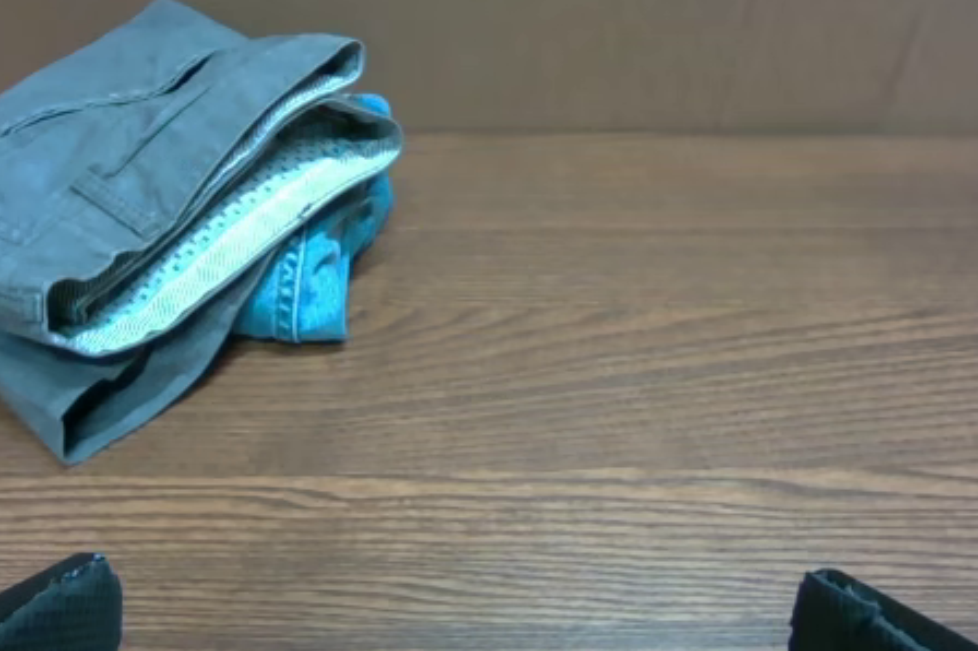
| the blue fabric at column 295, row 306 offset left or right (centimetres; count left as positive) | 8.5 |
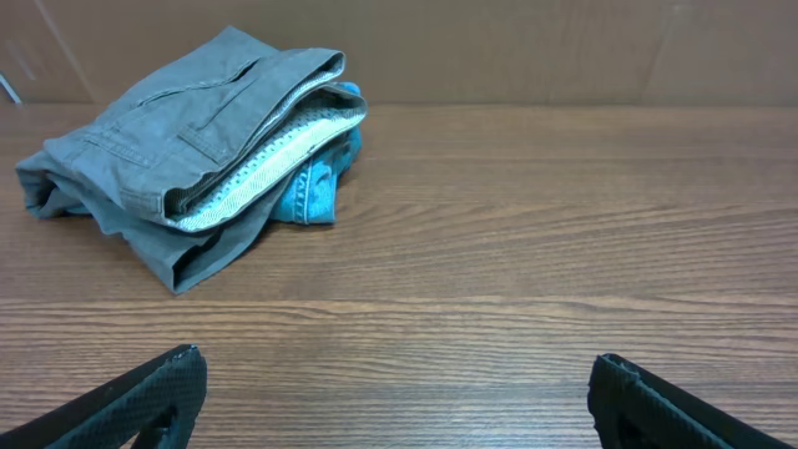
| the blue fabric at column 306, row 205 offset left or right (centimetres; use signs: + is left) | 8.5 |
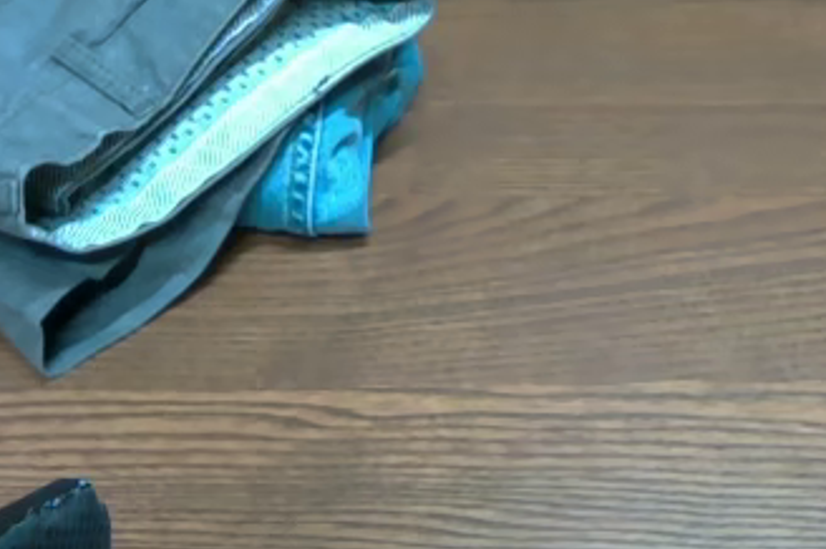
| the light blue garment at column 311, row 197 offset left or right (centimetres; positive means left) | 8.5 |
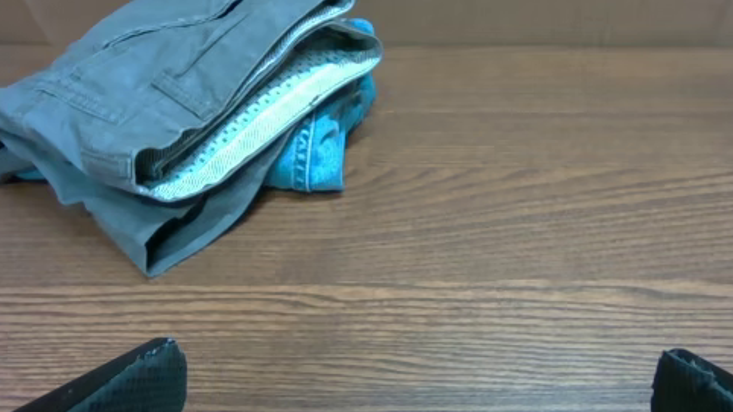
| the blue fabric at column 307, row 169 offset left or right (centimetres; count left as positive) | 8.5 |
